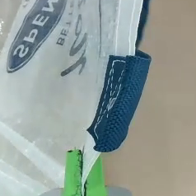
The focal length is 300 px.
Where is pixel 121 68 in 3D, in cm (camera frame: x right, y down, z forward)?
(1.0, -1.2, 12.2)

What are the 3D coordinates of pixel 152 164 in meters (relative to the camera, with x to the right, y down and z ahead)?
(0.071, 0.086, 0.383)

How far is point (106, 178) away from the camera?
1.252 feet

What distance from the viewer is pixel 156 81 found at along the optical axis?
0.366m

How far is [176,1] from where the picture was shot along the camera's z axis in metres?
0.354

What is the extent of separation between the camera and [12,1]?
28.0 centimetres

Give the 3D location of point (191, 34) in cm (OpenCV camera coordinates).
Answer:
(11.9, -8.0, 36.1)

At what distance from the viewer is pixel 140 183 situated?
1.267ft

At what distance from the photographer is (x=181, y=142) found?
1.252 feet

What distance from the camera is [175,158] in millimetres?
385

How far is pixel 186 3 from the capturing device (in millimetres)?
355

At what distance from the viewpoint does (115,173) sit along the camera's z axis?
38.1cm

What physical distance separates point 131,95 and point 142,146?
267 mm

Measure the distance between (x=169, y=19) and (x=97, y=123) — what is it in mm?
266
